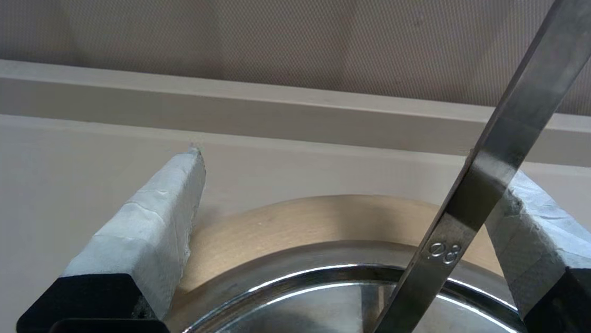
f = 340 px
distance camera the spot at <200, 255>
6.2 in
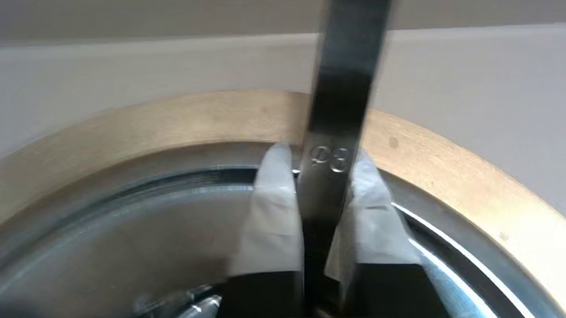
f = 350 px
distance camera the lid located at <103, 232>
4.9 in
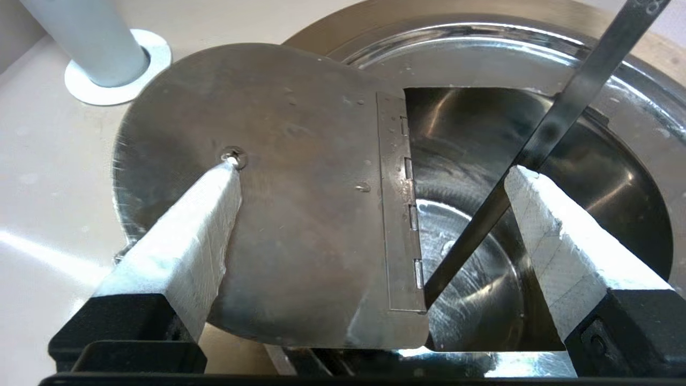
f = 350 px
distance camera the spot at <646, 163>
6.7 in
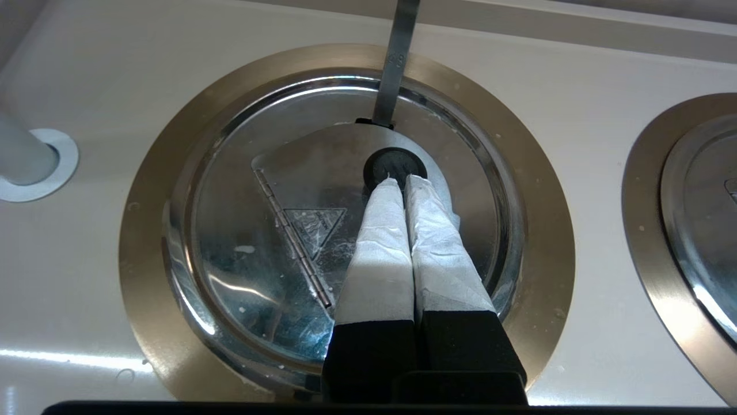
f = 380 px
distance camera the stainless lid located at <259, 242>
9.5 in
